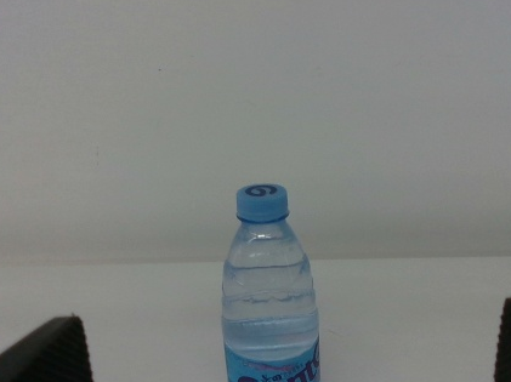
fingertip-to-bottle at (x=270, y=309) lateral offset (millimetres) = left 10
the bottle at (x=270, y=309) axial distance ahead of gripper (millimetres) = 193
